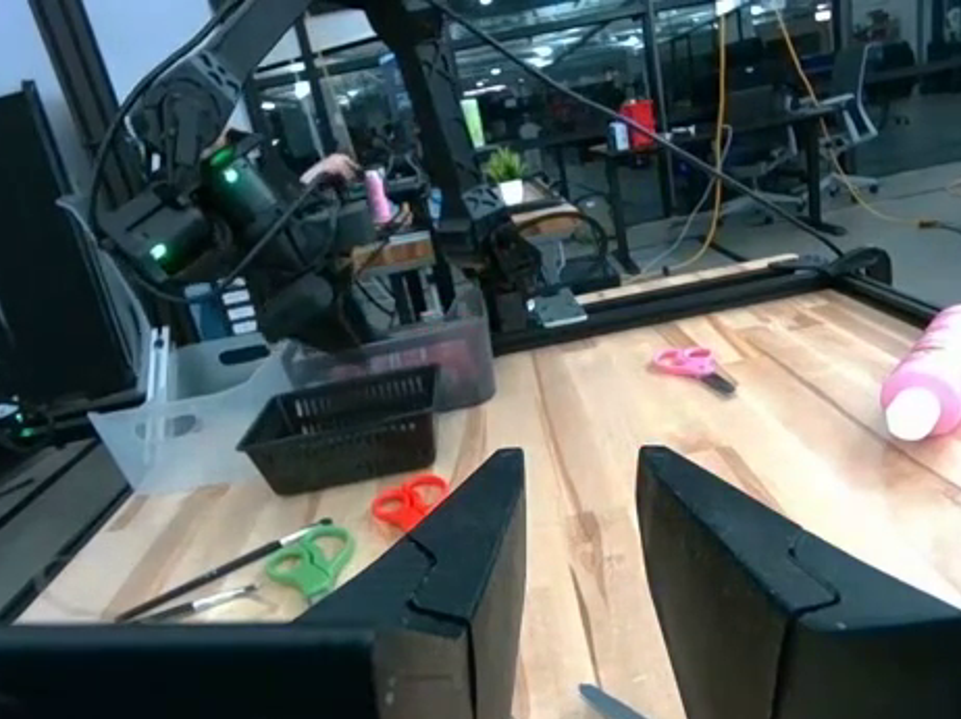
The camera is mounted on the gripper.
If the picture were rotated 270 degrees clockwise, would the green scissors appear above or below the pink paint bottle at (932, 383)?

below

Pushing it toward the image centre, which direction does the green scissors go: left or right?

right

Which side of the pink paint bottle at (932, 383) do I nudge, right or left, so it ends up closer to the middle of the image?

right

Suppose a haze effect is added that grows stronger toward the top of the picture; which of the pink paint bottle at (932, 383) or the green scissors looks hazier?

the pink paint bottle

